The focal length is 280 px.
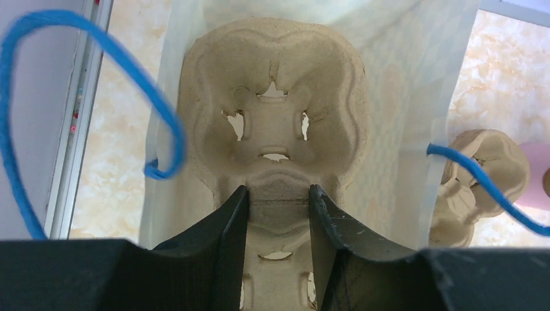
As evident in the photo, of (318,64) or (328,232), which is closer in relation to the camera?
(328,232)

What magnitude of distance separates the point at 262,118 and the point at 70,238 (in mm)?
386

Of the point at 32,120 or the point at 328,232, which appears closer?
the point at 328,232

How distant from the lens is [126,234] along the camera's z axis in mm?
383

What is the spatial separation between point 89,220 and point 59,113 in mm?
160

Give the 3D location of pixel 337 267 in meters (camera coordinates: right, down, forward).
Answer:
(0.016, 0.030, 0.075)

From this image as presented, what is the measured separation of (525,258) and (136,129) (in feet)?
1.374

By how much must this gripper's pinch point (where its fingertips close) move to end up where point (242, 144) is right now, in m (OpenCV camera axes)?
(-0.022, -0.026, 0.018)

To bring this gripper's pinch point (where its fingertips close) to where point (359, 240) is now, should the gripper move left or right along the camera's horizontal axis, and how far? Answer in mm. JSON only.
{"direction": "right", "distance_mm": 22}

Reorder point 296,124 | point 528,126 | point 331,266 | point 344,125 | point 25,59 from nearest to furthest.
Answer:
1. point 331,266
2. point 344,125
3. point 296,124
4. point 25,59
5. point 528,126

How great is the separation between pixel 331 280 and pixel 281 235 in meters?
0.066

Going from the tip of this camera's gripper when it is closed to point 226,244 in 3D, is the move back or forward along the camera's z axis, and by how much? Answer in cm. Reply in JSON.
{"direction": "back", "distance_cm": 6.9}

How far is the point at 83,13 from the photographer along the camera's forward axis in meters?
0.382

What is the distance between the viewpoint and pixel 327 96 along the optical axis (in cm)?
15.1

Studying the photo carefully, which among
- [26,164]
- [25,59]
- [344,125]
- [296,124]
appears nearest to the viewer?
[344,125]

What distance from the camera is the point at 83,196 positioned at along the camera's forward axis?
1.234 ft

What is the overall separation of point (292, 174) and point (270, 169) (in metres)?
0.012

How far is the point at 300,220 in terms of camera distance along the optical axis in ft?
0.476

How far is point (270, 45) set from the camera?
14.7cm

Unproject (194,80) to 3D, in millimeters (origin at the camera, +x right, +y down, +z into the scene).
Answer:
(-43, -38, 141)

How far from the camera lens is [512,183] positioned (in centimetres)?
38.1

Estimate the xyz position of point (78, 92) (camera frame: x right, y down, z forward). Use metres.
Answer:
(-0.280, -0.087, 0.386)

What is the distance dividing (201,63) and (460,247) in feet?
0.452

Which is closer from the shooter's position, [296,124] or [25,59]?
[296,124]

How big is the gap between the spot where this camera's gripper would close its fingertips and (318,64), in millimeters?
72

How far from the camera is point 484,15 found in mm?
445

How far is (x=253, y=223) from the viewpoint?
0.145 meters
